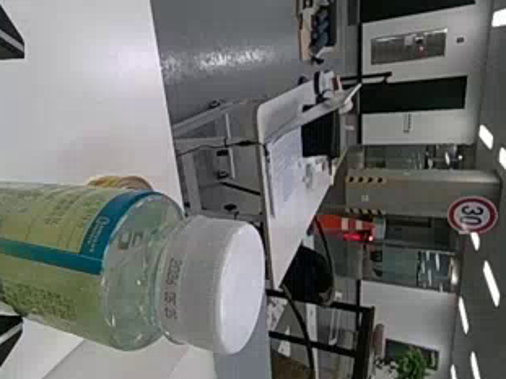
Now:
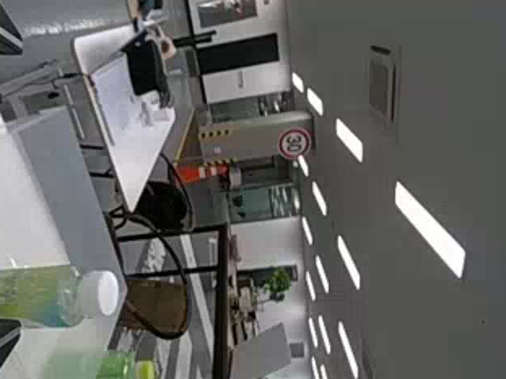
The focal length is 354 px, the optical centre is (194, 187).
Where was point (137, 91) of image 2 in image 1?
[305, 154]
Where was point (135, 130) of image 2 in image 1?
[296, 196]
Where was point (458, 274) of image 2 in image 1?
out of view
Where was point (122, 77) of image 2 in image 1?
[295, 142]
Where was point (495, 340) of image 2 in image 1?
out of view
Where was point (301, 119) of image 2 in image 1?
[485, 182]
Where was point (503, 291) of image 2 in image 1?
out of view
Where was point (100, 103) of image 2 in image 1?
[269, 173]
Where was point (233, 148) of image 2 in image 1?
[384, 200]
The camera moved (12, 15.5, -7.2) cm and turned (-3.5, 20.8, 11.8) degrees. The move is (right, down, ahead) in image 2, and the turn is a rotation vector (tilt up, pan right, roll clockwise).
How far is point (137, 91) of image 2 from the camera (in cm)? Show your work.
Match in image 1: (305, 154)
Lens distortion: small
With the camera's turn undone = (305, 154) rotated by (3.5, -20.8, -11.8) degrees = (163, 125)
Disparity in y = 125 - 91 = 34 px
Pixels from centre = 125 - 187 = -62 px
Depth = (focal length * move down - pixels from centre * move ahead) / disparity = (354 * 15.5 - (-62) * (-7.2)) / 34 = (5487 - 446.4) / 34 = 5040.6 / 34 = 148.3 cm
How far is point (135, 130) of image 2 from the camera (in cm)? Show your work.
Match in image 1: (296, 196)
Lens distortion: small
With the camera's turn undone = (296, 196) rotated by (3.5, -20.8, -11.8) degrees = (163, 167)
Disparity in y = 167 - 130 = 37 px
Pixels from centre = 167 - 187 = -20 px
Depth = (focal length * move down - pixels from centre * move ahead) / disparity = (354 * 15.5 - (-20) * (-7.2)) / 37 = (5487 - 144) / 37 = 5343 / 37 = 144.4 cm
